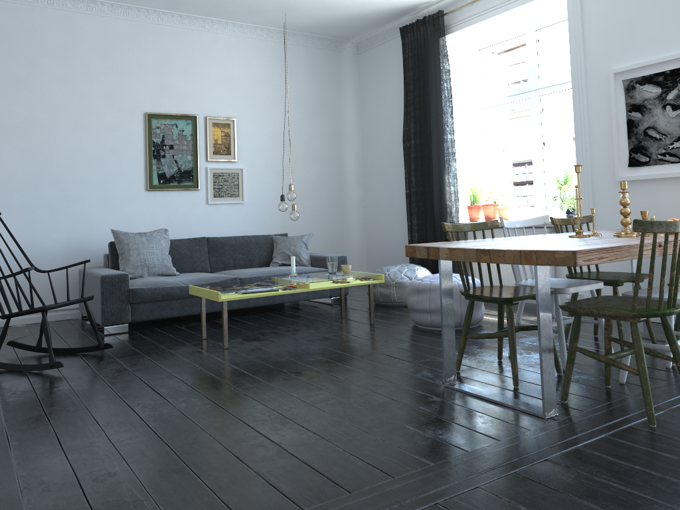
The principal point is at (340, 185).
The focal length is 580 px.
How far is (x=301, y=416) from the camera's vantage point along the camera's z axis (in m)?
2.59

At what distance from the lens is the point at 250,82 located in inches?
266

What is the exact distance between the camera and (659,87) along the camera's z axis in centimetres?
436

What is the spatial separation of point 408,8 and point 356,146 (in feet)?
6.30

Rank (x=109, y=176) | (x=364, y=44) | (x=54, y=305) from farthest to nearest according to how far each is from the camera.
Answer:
(x=364, y=44), (x=109, y=176), (x=54, y=305)

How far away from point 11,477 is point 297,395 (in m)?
1.26

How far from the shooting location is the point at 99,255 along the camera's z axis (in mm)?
5733

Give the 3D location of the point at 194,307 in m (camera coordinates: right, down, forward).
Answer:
(-1.25, 1.06, 5.05)

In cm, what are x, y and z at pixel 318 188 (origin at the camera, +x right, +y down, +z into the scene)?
(-26, 4, 716)

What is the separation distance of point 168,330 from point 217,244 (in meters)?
1.36

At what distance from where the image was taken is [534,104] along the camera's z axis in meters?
5.86

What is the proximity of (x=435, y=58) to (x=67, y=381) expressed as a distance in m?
4.57

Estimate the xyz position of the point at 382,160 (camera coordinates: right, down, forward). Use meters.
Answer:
(0.52, -0.31, 7.20)

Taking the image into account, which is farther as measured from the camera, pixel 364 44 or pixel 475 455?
pixel 364 44

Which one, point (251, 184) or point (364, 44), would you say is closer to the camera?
point (251, 184)

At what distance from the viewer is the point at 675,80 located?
4.27m

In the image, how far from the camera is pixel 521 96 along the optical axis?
237 inches

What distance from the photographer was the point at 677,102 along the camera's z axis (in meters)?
4.25

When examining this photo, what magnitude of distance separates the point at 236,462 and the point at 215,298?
1921mm

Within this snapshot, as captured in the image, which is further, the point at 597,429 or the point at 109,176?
the point at 109,176

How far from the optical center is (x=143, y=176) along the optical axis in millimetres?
6018

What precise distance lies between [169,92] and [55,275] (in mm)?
2152

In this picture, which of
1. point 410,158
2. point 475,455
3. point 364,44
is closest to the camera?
point 475,455
